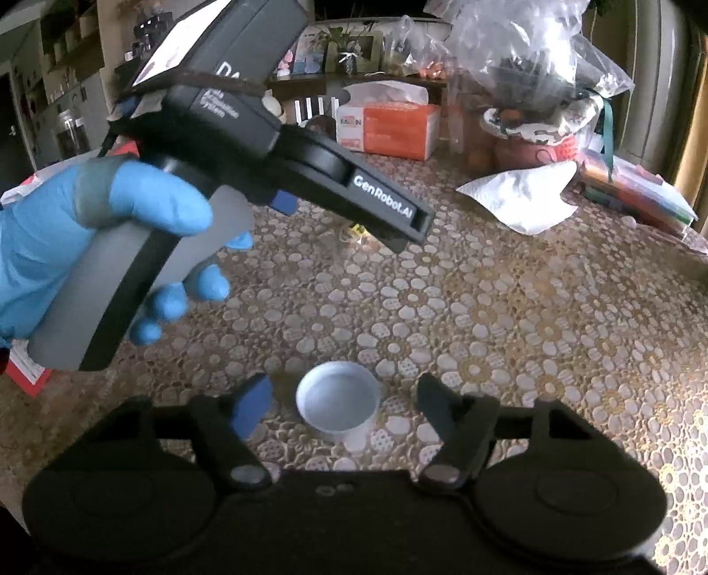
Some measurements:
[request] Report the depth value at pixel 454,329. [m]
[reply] 0.199 meters.
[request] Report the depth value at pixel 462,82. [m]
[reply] 0.336 meters.
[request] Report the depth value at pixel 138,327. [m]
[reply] 0.131 meters.
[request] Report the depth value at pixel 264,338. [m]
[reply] 0.199 meters.
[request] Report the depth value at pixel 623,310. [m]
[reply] 0.200 meters.
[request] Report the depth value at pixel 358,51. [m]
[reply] 1.439 meters.
